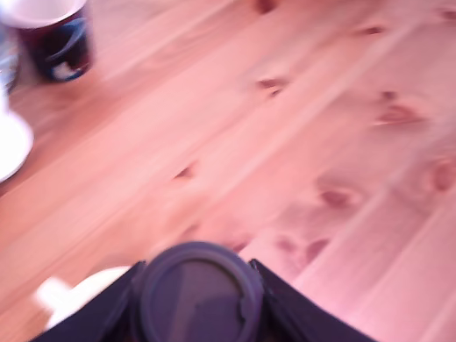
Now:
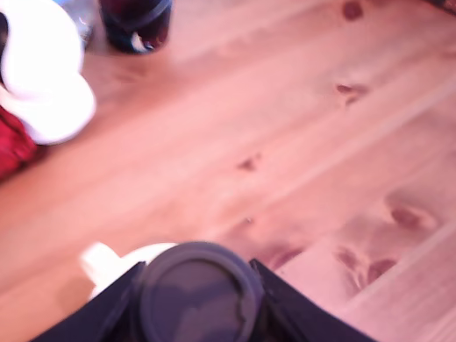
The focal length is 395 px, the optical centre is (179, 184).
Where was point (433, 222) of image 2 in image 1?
[359, 197]
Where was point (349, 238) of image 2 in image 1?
[286, 225]
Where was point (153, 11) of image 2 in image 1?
[70, 39]
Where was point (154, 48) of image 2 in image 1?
[82, 72]
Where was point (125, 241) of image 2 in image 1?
[79, 269]
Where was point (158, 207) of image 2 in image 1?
[108, 229]
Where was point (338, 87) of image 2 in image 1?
[260, 83]
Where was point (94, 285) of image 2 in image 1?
[57, 316]
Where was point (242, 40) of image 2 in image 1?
[166, 50]
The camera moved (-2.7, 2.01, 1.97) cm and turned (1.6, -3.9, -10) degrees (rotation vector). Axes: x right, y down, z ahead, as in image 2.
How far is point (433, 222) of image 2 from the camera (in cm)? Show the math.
Match in image 1: (359, 197)
Lens distortion: small
With the camera's turn undone = (359, 197) rotated by (-1.6, 3.9, 10) degrees = (387, 243)
Disparity in x = 387 - 433 = -46 px
Pixels from centre = 387 - 179 = 208 px
Depth = (focal length * move right - pixels from centre * move ahead) / disparity = (395 * (-2.7) - 208 * 1.97) / (-46) = (-1066.5 - 409.76) / (-46) = -1476.26 / (-46) = 32.1 cm
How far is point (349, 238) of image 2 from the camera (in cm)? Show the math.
Match in image 1: (286, 225)
Lens distortion: small
With the camera's turn undone = (286, 225) rotated by (-1.6, 3.9, 10) degrees = (306, 258)
Disparity in x = 306 - 349 = -43 px
Pixels from centre = 306 - 179 = 127 px
Depth = (focal length * move right - pixels from centre * move ahead) / disparity = (395 * (-2.7) - 127 * 1.97) / (-43) = (-1066.5 - 250.19) / (-43) = -1316.69 / (-43) = 30.6 cm
